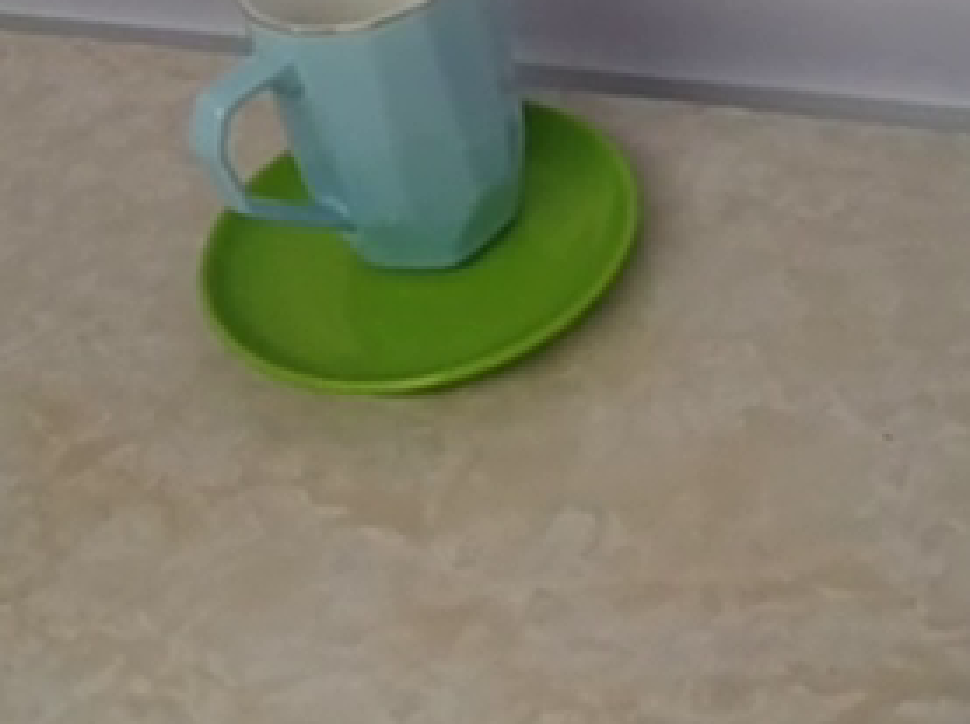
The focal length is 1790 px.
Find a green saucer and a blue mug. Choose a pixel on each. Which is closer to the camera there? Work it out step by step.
Green saucer: at (316, 316), depth ≈ 59.4 cm
Blue mug: at (376, 36), depth ≈ 52.6 cm
Compare the depths: 52.6 < 59.4
Answer: blue mug
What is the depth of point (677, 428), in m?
0.531
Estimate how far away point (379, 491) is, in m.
0.534
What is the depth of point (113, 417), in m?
0.582
